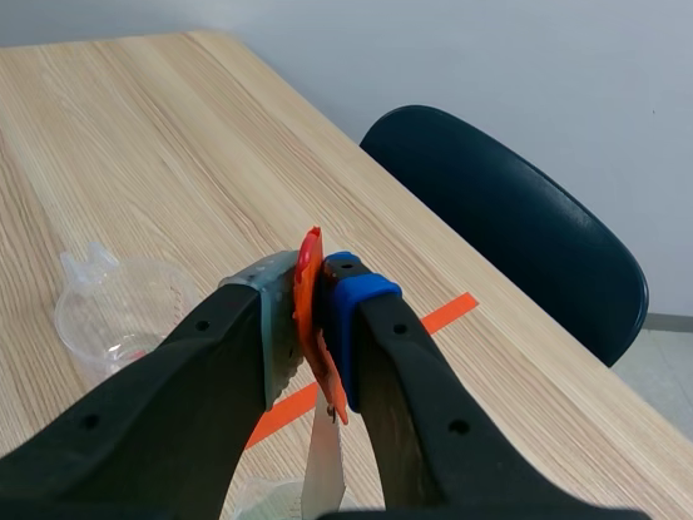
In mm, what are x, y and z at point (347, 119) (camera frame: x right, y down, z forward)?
(3, -279, 977)

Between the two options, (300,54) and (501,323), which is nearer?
(501,323)

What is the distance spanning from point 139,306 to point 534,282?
43.6 cm

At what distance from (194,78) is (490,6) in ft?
1.667

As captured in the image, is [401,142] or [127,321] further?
[401,142]

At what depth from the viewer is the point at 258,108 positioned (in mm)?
710

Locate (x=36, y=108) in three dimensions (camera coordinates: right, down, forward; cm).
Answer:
(-38.4, -18.8, 61.4)

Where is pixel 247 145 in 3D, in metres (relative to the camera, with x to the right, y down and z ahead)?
(-0.129, -0.149, 0.645)

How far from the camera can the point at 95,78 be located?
26.80 inches

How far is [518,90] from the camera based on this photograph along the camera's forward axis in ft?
3.097

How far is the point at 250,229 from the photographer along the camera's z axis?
544mm

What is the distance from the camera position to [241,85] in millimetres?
741

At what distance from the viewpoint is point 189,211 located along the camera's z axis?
546 mm

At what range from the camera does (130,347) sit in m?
0.418

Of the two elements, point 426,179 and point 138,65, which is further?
point 138,65

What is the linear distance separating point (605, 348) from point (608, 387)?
0.154 ft

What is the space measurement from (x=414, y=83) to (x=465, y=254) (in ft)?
1.556

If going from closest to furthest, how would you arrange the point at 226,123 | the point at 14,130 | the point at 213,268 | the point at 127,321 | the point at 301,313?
the point at 301,313
the point at 127,321
the point at 213,268
the point at 14,130
the point at 226,123

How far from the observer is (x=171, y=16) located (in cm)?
82.2

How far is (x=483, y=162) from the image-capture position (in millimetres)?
629

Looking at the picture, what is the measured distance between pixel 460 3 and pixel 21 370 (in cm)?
81.3

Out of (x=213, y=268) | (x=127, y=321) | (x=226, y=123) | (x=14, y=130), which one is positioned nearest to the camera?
(x=127, y=321)

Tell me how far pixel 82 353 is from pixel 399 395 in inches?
12.23
